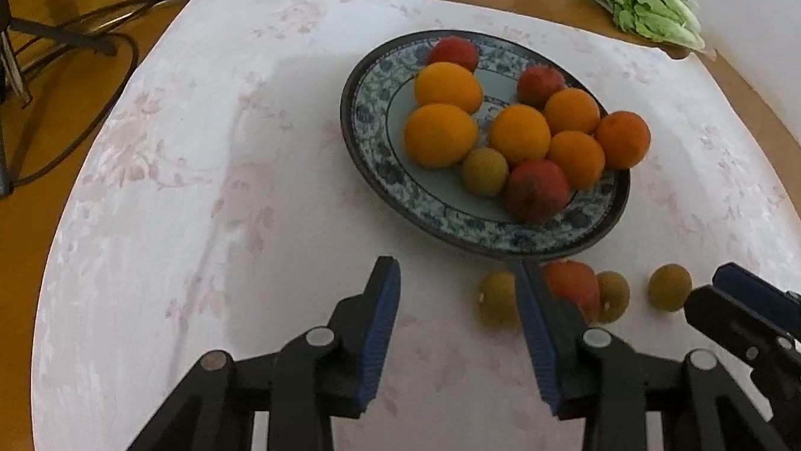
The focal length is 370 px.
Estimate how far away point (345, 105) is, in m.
0.180
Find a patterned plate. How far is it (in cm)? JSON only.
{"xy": [379, 101], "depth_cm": 20.4}
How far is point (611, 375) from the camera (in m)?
0.061
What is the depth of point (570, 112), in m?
0.205
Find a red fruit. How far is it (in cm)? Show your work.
Position in the image: (458, 50)
Edges: (432, 48), (478, 56)
Span in the image = √((478 − 432)² + (56 − 48)²) = 47 px
True span ≈ 2.9 cm
Depth = focal length × true span ÷ span in the image = 370 × 2.9 ÷ 47 = 22.8 cm
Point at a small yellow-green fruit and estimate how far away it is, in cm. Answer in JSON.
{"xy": [670, 284], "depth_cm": 16.4}
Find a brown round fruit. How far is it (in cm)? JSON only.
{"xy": [541, 82], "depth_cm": 22.1}
